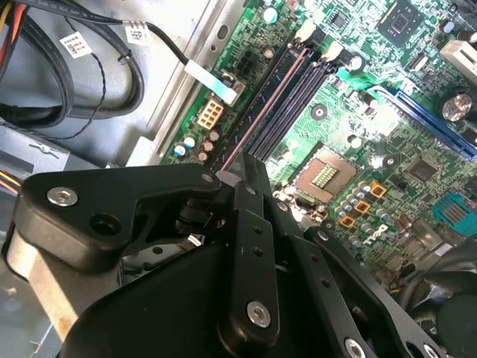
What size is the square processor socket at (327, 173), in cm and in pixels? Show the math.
Real size ≈ 4.0 cm
Endpoints: (311, 195), (341, 156)
Size in the image = √((341 − 311)² + (195 − 156)²) = 49 px
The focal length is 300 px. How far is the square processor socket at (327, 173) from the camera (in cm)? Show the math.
Depth = focal length × real size ÷ size in the image = 300 × 4.0 ÷ 49 = 24.5 cm
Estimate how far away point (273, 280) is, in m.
0.07
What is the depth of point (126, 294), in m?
0.06
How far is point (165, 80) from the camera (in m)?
0.21
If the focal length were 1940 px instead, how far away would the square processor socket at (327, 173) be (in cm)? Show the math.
Depth = focal length × real size ÷ size in the image = 1940 × 4.0 ÷ 49 = 158.4 cm
